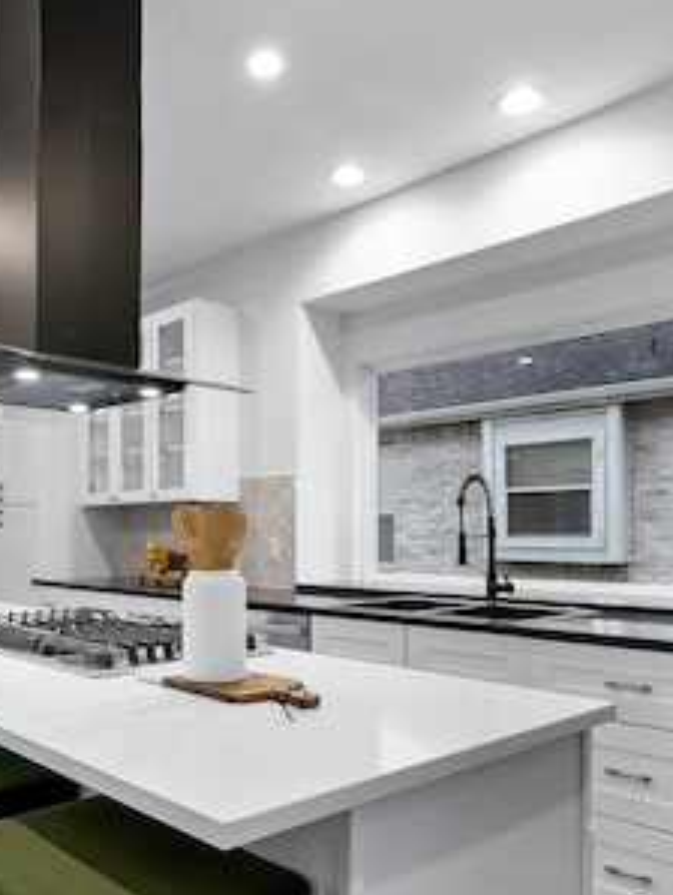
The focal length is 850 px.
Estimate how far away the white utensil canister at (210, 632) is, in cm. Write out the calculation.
Edge pixels: (215, 569), (214, 682)
Physical size ≈ 20.8 cm
Size in the image = √((215 − 214)² + (682 − 569)²) = 113 px
Distance from the camera = focal length × physical size / size in the image = 850 × 20.8 / 113 = 156.5 cm
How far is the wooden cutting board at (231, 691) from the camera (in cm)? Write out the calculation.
Edge pixels: (161, 682), (318, 694)
Physical size ≈ 27.5 cm
Size in the image = √((318 − 161)² + (694 − 682)²) = 157 px
Distance from the camera = focal length × physical size / size in the image = 850 × 27.5 / 157 = 148.9 cm
